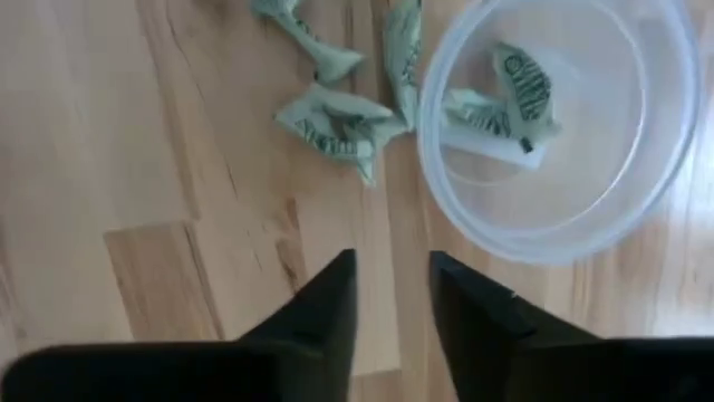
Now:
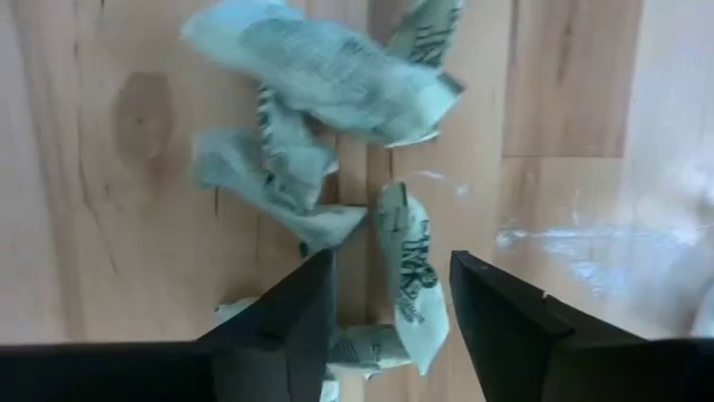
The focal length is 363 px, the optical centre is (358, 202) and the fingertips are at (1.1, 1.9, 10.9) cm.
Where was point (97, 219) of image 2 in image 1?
[186, 59]
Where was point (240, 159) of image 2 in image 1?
out of view
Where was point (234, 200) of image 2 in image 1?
[277, 27]
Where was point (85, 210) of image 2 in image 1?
[175, 49]
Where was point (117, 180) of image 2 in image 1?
[195, 22]
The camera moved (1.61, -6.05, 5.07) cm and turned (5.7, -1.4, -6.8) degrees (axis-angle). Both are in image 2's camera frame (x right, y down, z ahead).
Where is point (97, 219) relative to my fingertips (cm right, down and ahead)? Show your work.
In image 1: (186, 59)
Lens distortion: small
Corrected for the turn = (186, 59) rotated by (-5.7, 1.4, 6.8) degrees = (218, 83)
Disparity in y = 83 − 219 = -136 px
Pixels from centre = 83 − 202 = -119 px
Depth = (focal length × move down − pixels from centre × move ahead) ÷ disparity = (363 × (-6.05) − (-119) × 5.07) ÷ (-136) = (-2196.15 − (-603.33)) ÷ (-136) = -1592.82 ÷ (-136) = 11.7 cm
Right of the camera = (x − centre x) × depth ÷ focal length = (97 − 358) × 11.7 ÷ 363 = -8.4 cm
Down from the camera = (y − centre y) × depth ÷ focal length = (219 − 202) × 11.7 ÷ 363 = 0.5 cm
From the fingertips = (right, down, depth) − fingertips = (-8.4, 0.5, 11.7) − (1.1, 1.9, 10.9) = (-9.5, -1.4, 0.8) cm
Would the fingertips close on that exact spot? no
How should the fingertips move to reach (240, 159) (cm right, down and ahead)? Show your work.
In image 1: out of view, so can't triangulate
Estimated depth ≈ 9.9 cm
Right of the camera = (x − centre x) × depth ÷ focal length = (240 − 358) × 9.9 ÷ 363 = -3.2 cm
Down from the camera = (y − centre y) × depth ÷ focal length = (159 − 202) × 9.9 ÷ 363 = -1.2 cm
From the fingertips = (right, down, depth) − fingertips = (-3.2, -1.2, 9.9) − (1.1, 1.9, 10.9) = (-4.3, -3.1, -1.0) cm
Would the fingertips close on that exact spot? no
